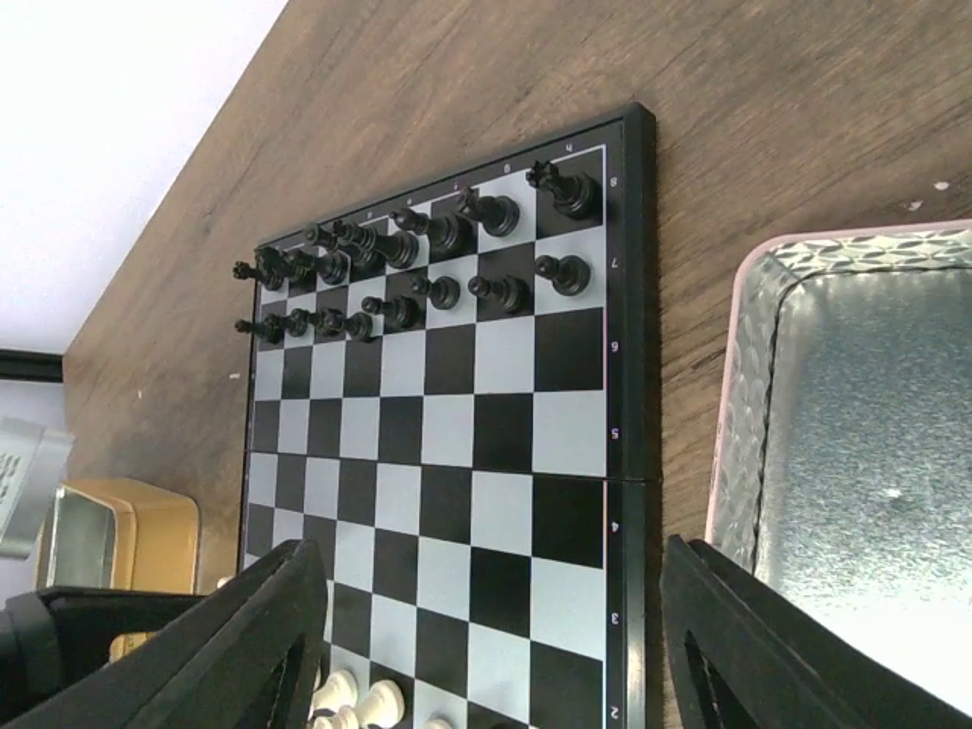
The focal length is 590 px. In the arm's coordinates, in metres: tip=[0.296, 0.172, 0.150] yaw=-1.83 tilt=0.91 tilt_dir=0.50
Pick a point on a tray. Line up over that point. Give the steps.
Tray: at (842, 494)
Spot straight below the gripper: (733, 527)
Offset right in the image: about 0.024 m
Offset up in the image: about 0.010 m
Image right, in the arm's axes = (cos(yaw), sin(yaw)) = (cos(-1.83), sin(-1.83)) = (-0.256, -0.967)
Image up, in the arm's axes = (-sin(yaw), cos(yaw)) = (0.967, -0.256)
Move = offset right * image right + offset up * image up = 0.024 * (-0.256, -0.967) + 0.010 * (0.967, -0.256) = (0.004, -0.026) m
New position = tip + move = (0.296, 0.172) + (0.004, -0.026) = (0.300, 0.146) m
Length of the move = sqrt(0.004^2 + (-0.026)^2) = 0.026 m
Lined up before moving (within 0.02 m)? 0.026 >= 0.02, so no
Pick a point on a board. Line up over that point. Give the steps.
Board: at (463, 456)
Spot straight below the gripper: (733, 527)
Offset right in the image: about -0.116 m
Offset up in the image: about 0.022 m
Image right, in the arm's axes = (cos(yaw), sin(yaw)) = (cos(-1.83), sin(-1.83)) = (-0.256, -0.967)
Image up, in the arm's axes = (-sin(yaw), cos(yaw)) = (0.967, -0.256)
Move = offset right * image right + offset up * image up = -0.116 * (-0.256, -0.967) + 0.022 * (0.967, -0.256) = (0.051, 0.107) m
New position = tip + move = (0.296, 0.172) + (0.051, 0.107) = (0.347, 0.279) m
Length of the move = sqrt(0.051^2 + 0.107^2) = 0.119 m
Lined up before moving (within 0.02 m)? 0.119 >= 0.02, so no
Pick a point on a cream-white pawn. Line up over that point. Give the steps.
Cream-white pawn: at (383, 706)
Spot straight below the gripper: (733, 527)
Offset right in the image: about -0.158 m
Offset up in the image: about -0.090 m
Image right, in the arm's axes = (cos(yaw), sin(yaw)) = (cos(-1.83), sin(-1.83)) = (-0.256, -0.967)
Image up, in the arm's axes = (-sin(yaw), cos(yaw)) = (0.967, -0.256)
Move = offset right * image right + offset up * image up = -0.158 * (-0.256, -0.967) + (-0.090) * (0.967, -0.256) = (-0.047, 0.176) m
New position = tip + move = (0.296, 0.172) + (-0.047, 0.176) = (0.249, 0.348) m
Length of the move = sqrt((-0.047)^2 + 0.176^2) = 0.182 m
Lined up before moving (within 0.02 m)? 0.182 >= 0.02, so no
